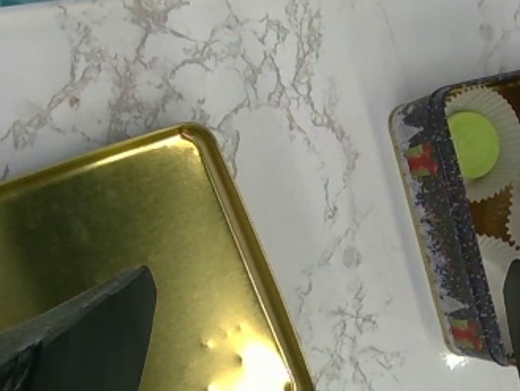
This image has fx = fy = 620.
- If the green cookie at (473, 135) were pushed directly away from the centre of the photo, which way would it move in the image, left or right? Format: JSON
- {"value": "right"}
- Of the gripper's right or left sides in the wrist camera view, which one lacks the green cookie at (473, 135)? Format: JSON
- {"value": "left"}
